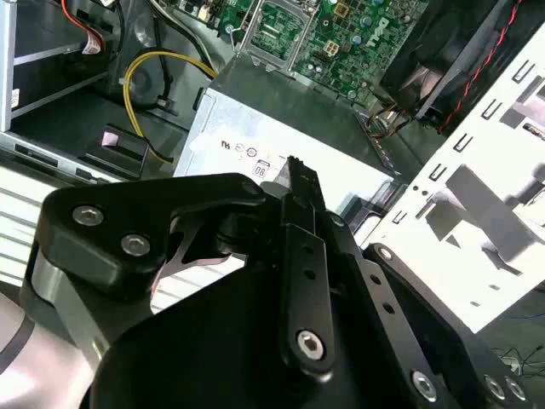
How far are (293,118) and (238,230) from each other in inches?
5.16

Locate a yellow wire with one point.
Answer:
(127, 86)

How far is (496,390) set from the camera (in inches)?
2.93

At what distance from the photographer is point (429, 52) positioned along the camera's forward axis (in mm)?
220

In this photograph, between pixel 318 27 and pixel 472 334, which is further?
pixel 318 27

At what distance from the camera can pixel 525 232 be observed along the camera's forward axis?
0.904 feet

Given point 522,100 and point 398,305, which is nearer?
point 398,305

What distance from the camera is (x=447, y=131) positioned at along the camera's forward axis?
20.0 cm

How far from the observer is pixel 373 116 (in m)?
0.295

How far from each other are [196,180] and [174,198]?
0.016 m

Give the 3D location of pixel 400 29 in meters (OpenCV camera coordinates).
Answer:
(0.117, -0.156, 0.302)

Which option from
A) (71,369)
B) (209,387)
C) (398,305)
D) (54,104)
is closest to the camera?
(209,387)

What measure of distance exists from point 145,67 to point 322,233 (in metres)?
0.300

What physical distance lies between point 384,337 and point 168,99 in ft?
1.112

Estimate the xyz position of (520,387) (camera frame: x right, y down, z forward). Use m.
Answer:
(0.059, 0.044, 0.079)

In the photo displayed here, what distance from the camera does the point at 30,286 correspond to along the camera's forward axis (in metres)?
0.082

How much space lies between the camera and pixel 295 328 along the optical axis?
65 mm

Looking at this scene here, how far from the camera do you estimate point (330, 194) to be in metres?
0.231
